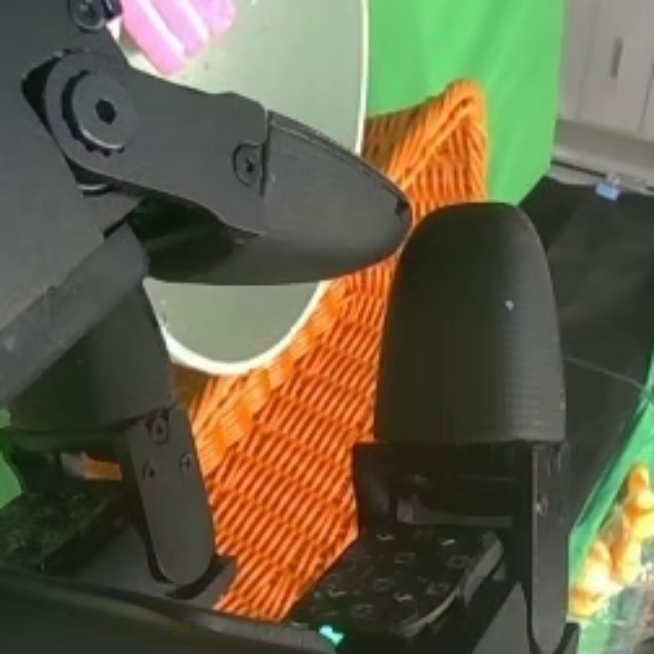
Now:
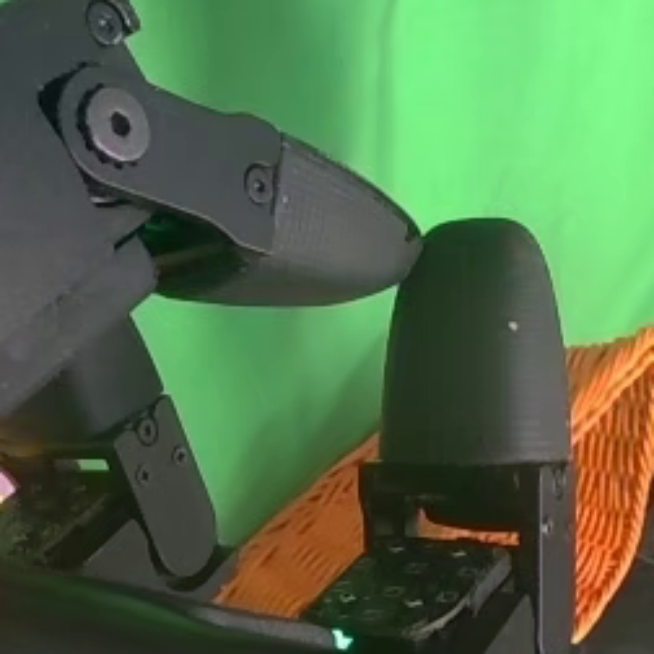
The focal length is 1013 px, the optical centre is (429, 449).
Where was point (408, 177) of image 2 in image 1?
out of view
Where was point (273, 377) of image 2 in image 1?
hidden
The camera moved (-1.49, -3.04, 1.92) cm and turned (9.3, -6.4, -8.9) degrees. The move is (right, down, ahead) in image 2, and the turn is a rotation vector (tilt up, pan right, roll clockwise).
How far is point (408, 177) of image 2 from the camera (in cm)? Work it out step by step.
Same point in image 1: out of view, so can't triangulate
Depth by eye: about 39.7 cm
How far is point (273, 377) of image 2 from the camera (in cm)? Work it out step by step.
Same point in image 1: hidden, so can't triangulate
Depth by eye: about 39.0 cm
